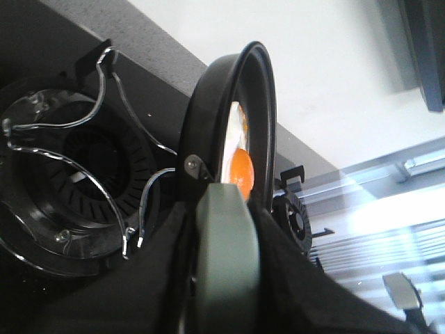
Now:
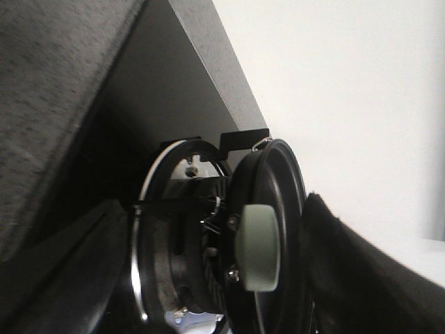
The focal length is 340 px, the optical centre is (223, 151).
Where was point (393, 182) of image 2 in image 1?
[324, 50]
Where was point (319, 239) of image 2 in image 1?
on the gripper
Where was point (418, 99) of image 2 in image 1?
out of view
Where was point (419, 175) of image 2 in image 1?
[344, 33]
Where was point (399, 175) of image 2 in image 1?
[325, 40]
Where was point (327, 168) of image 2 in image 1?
hidden
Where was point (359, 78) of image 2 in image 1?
out of view
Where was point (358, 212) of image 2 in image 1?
[310, 93]
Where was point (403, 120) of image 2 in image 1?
out of view
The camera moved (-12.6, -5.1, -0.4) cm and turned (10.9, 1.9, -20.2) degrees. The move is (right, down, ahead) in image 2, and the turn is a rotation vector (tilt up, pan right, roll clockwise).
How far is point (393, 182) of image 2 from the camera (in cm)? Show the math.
In image 1: (324, 50)
Lens distortion: small
With the camera's turn undone = (324, 50) rotated by (-10.9, -1.9, 20.2) degrees = (326, 154)
Disparity in x = 326 − 393 = -67 px
Pixels from centre = 326 − 223 = 103 px
Depth = (focal length × move right − pixels from centre × move ahead) / disparity = (340 × (-12.6) − 103 × (-0.4)) / (-67) = (-4284 − (-41.2)) / (-67) = -4242.8 / (-67) = 63.3 cm
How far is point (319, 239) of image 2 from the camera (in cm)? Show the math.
In image 1: it moves with the camera, so can't triangulate
Depth by eye ≈ 10.2 cm
